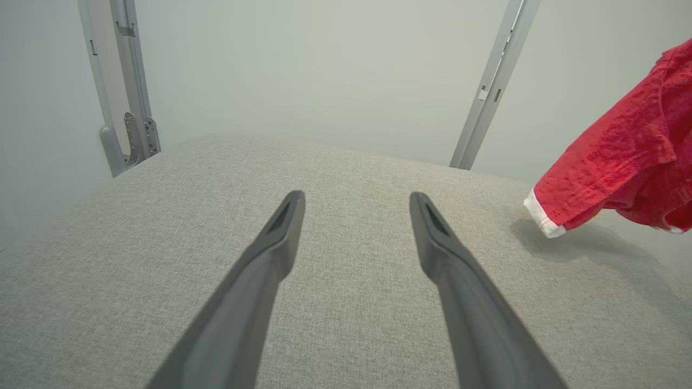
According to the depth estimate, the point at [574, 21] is 63 cm from the camera.
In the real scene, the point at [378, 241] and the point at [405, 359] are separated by 11 cm, point to point.
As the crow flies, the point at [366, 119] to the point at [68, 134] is 75 cm.
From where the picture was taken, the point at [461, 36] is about 67 cm away.
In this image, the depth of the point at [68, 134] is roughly 60 cm.
